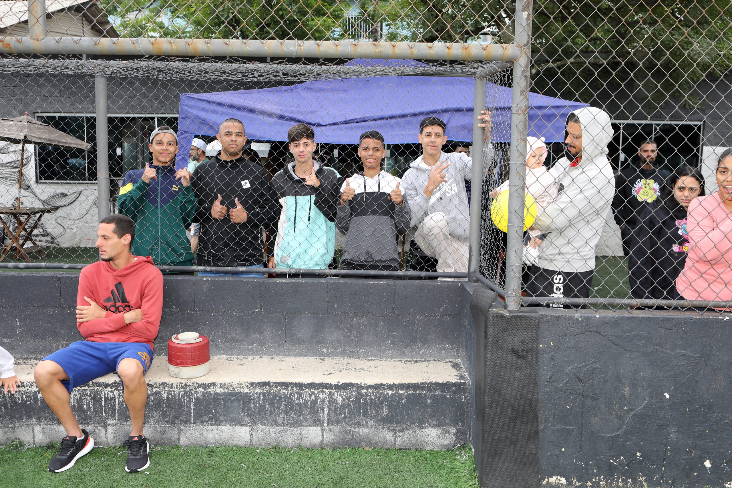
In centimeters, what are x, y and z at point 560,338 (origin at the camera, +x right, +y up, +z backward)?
(96, -47, -272)

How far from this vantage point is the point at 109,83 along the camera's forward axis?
8.77 meters

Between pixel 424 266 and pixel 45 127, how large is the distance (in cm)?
699

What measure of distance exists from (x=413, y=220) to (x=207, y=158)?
1712 mm

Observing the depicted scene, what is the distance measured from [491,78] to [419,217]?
1085 mm

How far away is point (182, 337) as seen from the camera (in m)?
3.29

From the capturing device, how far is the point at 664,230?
4551 mm

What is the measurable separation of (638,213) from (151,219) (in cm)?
426

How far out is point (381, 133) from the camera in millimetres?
6184

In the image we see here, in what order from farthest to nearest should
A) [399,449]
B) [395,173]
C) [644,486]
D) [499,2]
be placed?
[395,173], [499,2], [399,449], [644,486]

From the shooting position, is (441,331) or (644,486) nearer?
(644,486)

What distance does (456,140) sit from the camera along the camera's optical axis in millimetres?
6047

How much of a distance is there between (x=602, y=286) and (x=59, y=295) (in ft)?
20.5

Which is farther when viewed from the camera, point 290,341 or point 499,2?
point 499,2

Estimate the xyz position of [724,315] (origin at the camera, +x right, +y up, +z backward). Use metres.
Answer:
(1.75, -0.35, -2.71)

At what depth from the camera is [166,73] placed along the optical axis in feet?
12.2

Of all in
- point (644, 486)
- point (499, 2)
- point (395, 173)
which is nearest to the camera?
point (644, 486)

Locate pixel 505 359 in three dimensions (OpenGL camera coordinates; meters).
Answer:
(0.69, -0.57, -2.73)

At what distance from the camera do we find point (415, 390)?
321 centimetres

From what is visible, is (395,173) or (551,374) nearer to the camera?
(551,374)

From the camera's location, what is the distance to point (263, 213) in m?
3.95

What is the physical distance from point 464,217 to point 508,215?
1.24 meters

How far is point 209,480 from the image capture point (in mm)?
2898
